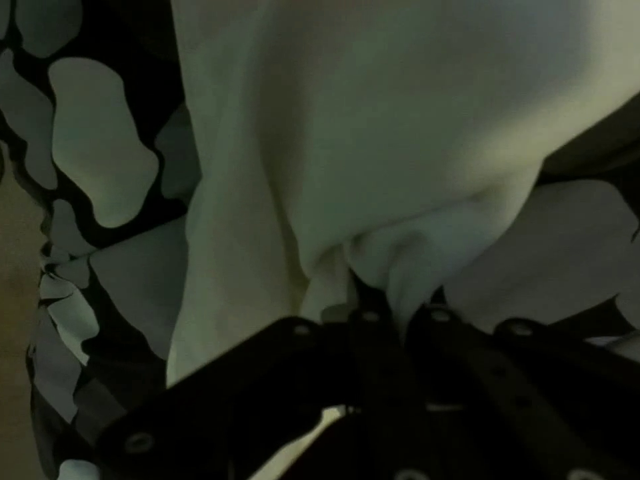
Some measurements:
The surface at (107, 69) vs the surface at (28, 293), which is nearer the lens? It looks like the surface at (107, 69) is nearer.
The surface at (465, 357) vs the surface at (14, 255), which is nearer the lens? It looks like the surface at (465, 357) is nearer.
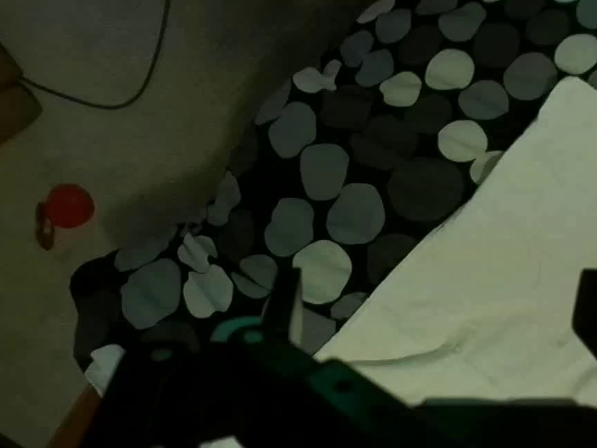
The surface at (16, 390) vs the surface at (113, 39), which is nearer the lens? It looks like the surface at (113, 39) is nearer.
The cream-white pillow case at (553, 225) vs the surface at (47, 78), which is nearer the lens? It looks like the cream-white pillow case at (553, 225) is nearer.
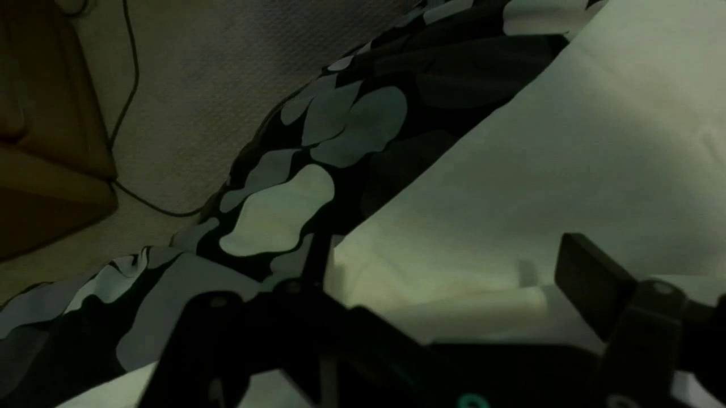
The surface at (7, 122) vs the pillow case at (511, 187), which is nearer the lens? It looks like the pillow case at (511, 187) is nearer.
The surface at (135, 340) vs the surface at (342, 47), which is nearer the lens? It looks like the surface at (135, 340) is nearer.
